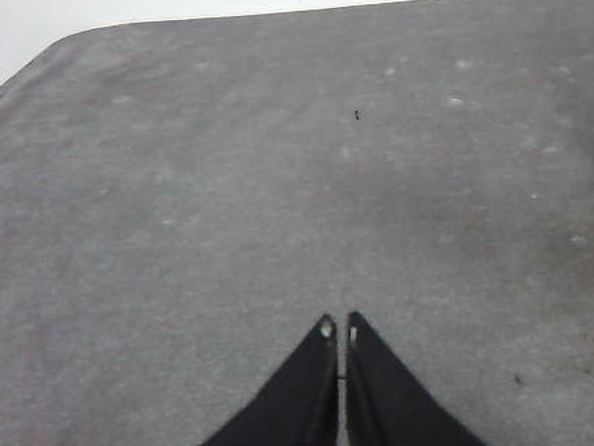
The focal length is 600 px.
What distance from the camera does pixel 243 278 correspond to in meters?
0.323

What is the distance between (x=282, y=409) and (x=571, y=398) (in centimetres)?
19.0

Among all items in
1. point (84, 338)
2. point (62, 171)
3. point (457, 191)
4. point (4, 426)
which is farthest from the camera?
point (62, 171)

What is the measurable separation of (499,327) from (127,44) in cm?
54.3

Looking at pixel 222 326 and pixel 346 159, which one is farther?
pixel 346 159

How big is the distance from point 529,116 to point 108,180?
0.296 metres

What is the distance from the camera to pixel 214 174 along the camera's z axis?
411 mm

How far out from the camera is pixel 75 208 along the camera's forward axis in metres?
0.401

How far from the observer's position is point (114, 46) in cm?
67.6

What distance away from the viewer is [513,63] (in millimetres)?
494

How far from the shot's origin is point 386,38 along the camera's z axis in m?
0.585

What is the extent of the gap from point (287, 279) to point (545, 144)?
0.645 feet

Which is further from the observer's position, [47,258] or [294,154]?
[294,154]

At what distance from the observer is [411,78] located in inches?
19.49

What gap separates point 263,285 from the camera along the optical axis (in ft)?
1.038

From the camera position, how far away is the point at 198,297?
0.316m

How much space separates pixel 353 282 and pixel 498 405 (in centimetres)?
9.6

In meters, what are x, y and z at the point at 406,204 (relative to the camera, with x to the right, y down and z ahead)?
(0.065, -0.011, 0.354)

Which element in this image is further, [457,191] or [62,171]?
[62,171]

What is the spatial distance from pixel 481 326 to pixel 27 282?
9.51 inches

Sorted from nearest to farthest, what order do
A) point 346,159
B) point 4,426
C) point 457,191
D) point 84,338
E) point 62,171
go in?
point 4,426 → point 84,338 → point 457,191 → point 346,159 → point 62,171

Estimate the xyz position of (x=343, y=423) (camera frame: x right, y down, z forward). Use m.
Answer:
(0.019, 0.079, 0.244)

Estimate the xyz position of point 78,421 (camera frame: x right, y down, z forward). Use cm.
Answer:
(-9.0, 8.2, 26.6)
